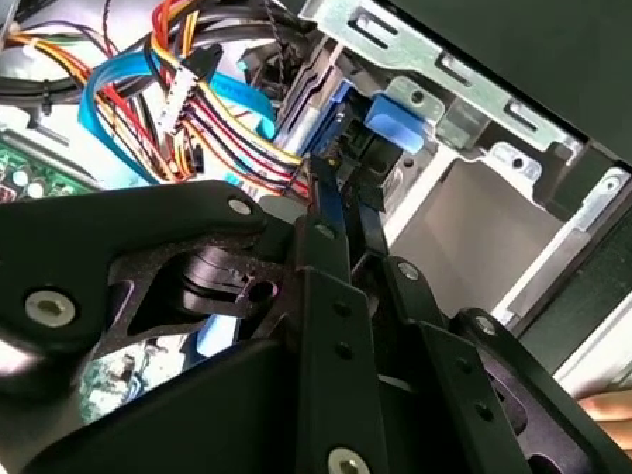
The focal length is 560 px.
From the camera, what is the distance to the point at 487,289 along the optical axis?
0.216 metres

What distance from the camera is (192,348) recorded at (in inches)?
7.64

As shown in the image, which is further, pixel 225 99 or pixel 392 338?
pixel 225 99

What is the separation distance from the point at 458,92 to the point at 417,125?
0.63 inches

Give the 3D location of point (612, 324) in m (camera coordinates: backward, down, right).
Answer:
(-0.385, 0.060, 0.204)

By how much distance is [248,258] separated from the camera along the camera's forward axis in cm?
10.7

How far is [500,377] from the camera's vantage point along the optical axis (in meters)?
0.110

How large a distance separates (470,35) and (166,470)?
11.9 cm

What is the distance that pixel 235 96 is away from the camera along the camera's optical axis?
20.2 cm

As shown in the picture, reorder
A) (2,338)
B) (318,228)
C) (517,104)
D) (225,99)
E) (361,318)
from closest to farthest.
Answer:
(2,338)
(361,318)
(318,228)
(517,104)
(225,99)

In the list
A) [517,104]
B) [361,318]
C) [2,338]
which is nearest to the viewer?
[2,338]

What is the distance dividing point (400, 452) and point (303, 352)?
0.020 metres

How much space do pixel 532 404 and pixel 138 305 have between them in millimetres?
75

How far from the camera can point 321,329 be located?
3.37 inches

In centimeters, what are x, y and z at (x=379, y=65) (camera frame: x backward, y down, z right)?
(-14.2, -4.4, 1.6)

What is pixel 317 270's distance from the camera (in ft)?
0.329

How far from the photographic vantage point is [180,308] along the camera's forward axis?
0.360ft

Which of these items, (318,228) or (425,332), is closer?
(425,332)

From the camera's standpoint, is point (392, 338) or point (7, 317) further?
point (392, 338)

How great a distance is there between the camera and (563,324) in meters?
0.169

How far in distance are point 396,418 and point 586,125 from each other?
0.102 meters

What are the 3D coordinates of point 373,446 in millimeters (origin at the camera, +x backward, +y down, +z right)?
(-69, 26, 7)
